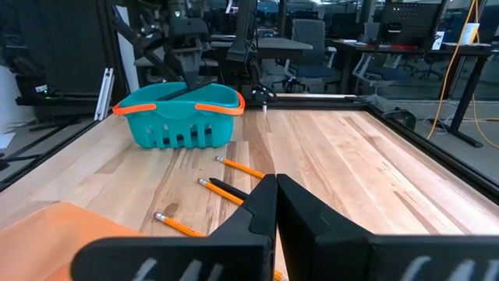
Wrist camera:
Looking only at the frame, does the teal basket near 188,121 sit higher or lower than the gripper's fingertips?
higher
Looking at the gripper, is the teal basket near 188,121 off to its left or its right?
left
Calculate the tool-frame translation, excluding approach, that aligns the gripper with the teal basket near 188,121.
12.9 centimeters left; 7.2 centimeters down
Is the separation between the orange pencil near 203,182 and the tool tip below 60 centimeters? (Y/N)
Y
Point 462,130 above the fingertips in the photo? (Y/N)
Y
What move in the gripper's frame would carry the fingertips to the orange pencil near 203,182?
8.9 centimeters left; 14.6 centimeters down; 25.5 centimeters forward
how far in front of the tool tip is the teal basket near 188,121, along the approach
34.7 centimeters
